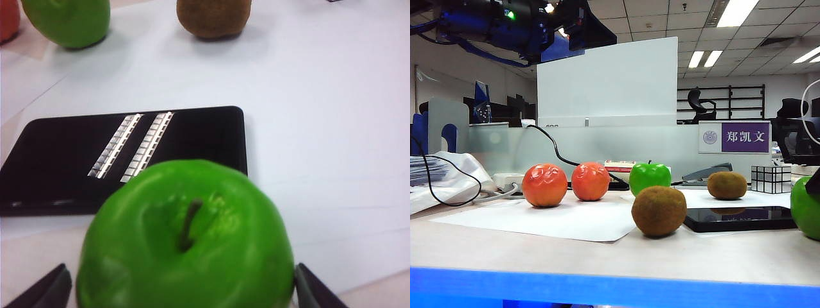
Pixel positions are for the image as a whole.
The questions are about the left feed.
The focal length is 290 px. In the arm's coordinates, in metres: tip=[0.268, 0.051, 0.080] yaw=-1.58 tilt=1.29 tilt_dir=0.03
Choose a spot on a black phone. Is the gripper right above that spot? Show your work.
Black phone: pixel (122, 157)
Where the gripper would land: (181, 266)
Gap right in the image ≈ -0.056 m
Gap up in the image ≈ 0.089 m
Image right, in the arm's axes = (cos(yaw), sin(yaw)) = (cos(-1.58), sin(-1.58)) = (-0.009, -1.000)
Image up, in the arm's axes = (-sin(yaw), cos(yaw)) = (1.000, -0.009)
Move = gap right × image right + gap up × image up = -0.056 × (-0.009, -1.000) + 0.089 × (1.000, -0.009) = (0.090, 0.055) m
New position = tip + move = (0.268, 0.051) + (0.090, 0.055) = (0.358, 0.106) m
Length of the move = √(0.090² + 0.055²) = 0.105 m
Lined up (within 0.02 m)? 0.105 ≥ 0.02, so no
